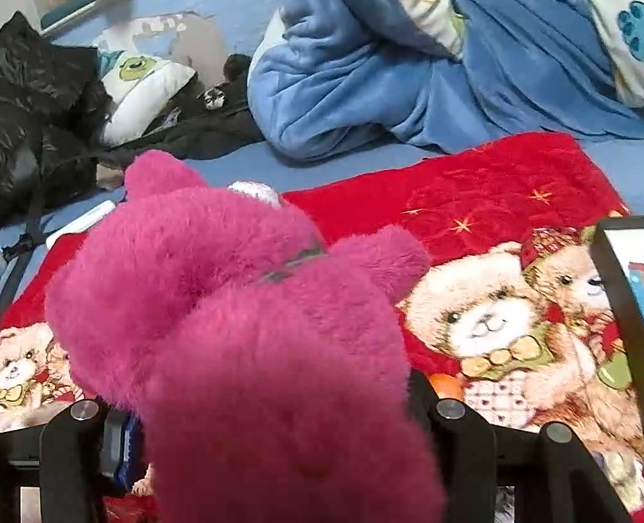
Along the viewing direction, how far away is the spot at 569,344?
About 28.9 cm.
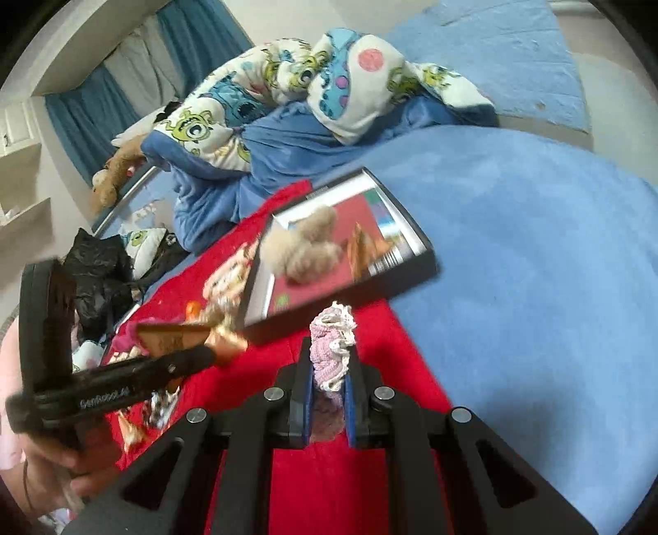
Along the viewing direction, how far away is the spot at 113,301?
About 85.1 cm.
